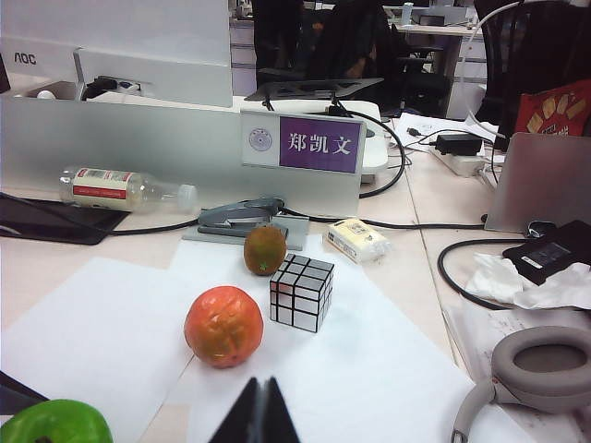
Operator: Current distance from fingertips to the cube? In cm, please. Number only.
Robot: 35.1
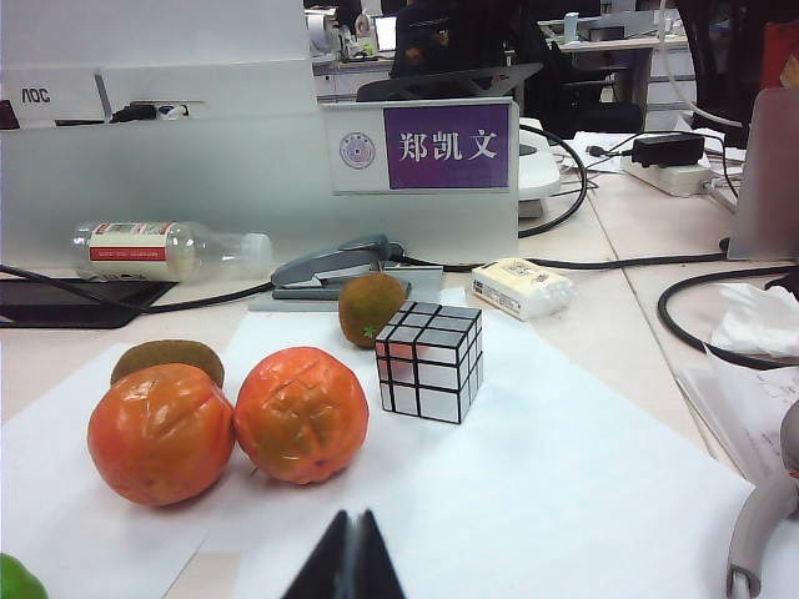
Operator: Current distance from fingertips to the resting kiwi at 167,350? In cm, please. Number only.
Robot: 31.8
